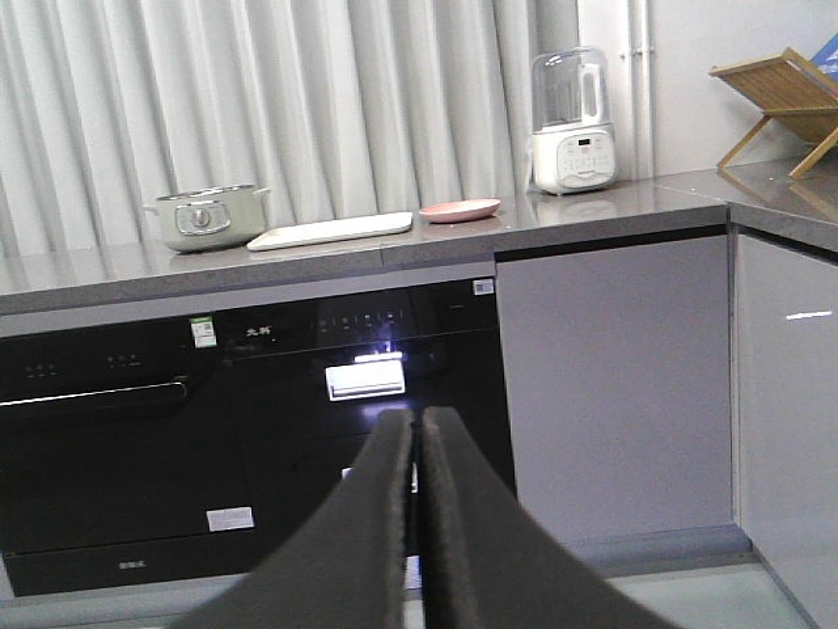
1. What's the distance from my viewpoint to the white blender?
around 166.7 cm
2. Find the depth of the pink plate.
around 148.2 cm
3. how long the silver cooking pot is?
around 24.0 cm
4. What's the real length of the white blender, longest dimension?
around 36.0 cm
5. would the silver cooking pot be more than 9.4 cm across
yes
